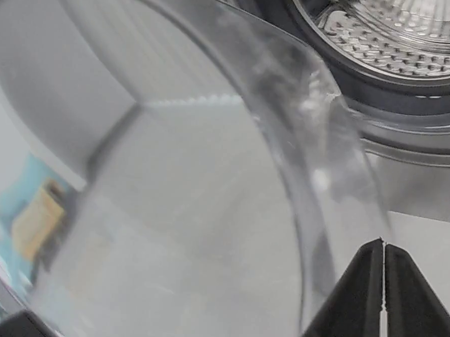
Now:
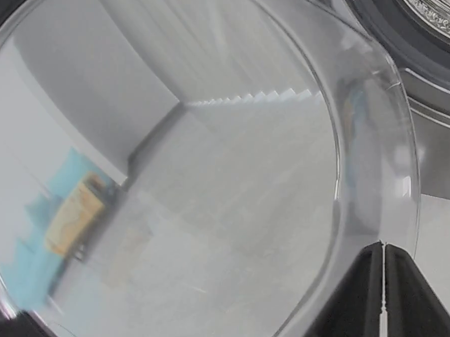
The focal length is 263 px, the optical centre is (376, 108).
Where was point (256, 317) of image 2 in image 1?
[209, 319]
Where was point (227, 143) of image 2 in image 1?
[181, 147]
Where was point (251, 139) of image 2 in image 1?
[204, 143]
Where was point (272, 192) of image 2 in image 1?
[222, 198]
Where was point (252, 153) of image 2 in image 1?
[205, 158]
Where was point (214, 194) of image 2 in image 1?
[169, 200]
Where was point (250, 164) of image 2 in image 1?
[202, 169]
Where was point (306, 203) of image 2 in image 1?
[253, 209]
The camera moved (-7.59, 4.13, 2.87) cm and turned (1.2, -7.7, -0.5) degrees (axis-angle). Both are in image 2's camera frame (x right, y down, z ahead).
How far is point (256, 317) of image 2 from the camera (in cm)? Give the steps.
In image 1: (209, 319)
Lens distortion: too large to triangulate
Depth: about 53.2 cm
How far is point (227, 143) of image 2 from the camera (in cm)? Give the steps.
In image 1: (181, 147)
Lens distortion: too large to triangulate
Depth: about 144.8 cm
